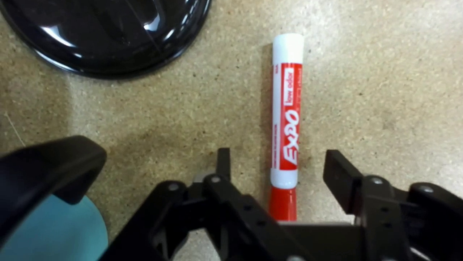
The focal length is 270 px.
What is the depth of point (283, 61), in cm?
16.0
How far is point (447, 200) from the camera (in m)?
0.107
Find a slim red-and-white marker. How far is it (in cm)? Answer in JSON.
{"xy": [288, 42], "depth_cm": 15.8}
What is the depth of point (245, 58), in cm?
17.2
